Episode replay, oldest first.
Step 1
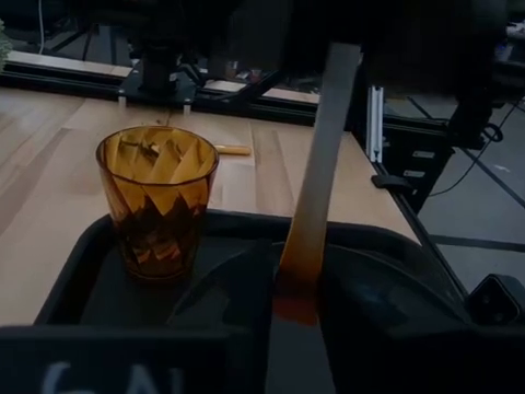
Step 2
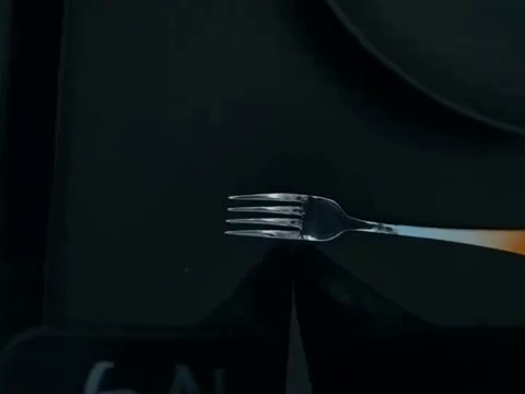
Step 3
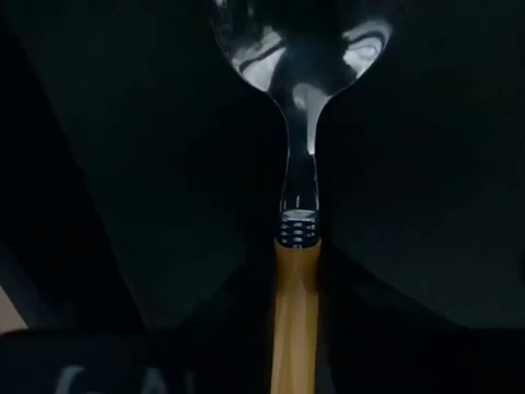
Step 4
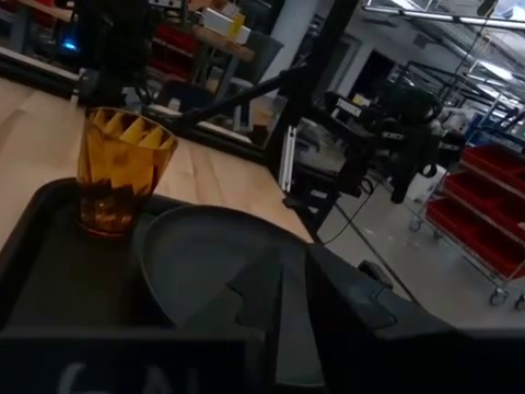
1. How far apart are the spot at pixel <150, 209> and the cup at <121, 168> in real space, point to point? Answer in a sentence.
I get 0.11 m.
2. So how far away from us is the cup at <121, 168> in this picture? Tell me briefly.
Roughly 0.33 m from the viewpoint.
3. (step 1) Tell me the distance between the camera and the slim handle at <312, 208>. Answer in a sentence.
I'd estimate 0.09 m.
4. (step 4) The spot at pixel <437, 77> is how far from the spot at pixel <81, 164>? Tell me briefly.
Just about 5.07 m.
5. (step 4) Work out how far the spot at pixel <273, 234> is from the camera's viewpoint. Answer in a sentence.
It's 0.48 m away.
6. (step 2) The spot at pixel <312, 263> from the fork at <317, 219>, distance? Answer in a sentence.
That's roughly 0.08 m.
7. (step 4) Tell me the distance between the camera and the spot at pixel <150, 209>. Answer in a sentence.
It's roughly 0.44 m from the lens.
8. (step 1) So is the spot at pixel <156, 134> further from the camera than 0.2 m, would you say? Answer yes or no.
Yes
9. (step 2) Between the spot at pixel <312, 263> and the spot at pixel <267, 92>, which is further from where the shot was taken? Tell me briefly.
The spot at pixel <267, 92>, I'd say.
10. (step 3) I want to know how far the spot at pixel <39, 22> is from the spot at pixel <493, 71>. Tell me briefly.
roughly 0.11 m
